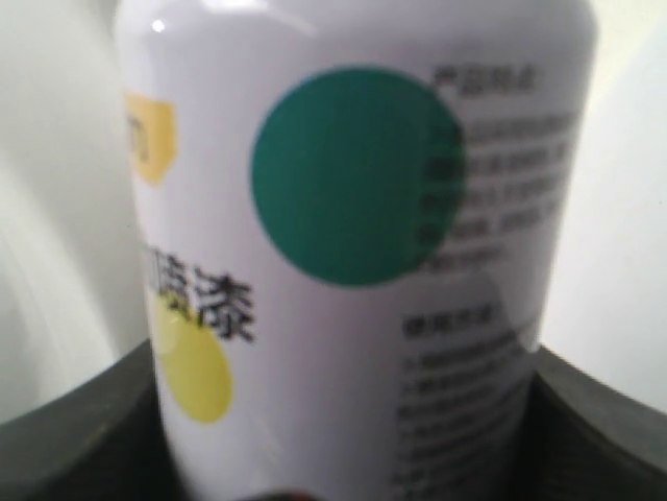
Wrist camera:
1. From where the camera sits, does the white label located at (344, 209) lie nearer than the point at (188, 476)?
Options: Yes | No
Yes
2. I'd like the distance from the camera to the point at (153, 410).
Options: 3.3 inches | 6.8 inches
3.3 inches
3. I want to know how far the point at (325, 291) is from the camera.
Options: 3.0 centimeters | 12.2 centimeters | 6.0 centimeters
6.0 centimeters
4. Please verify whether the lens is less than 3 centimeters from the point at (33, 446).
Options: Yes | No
No
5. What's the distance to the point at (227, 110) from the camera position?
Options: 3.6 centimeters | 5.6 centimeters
5.6 centimeters
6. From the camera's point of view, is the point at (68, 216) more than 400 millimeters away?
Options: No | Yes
Yes
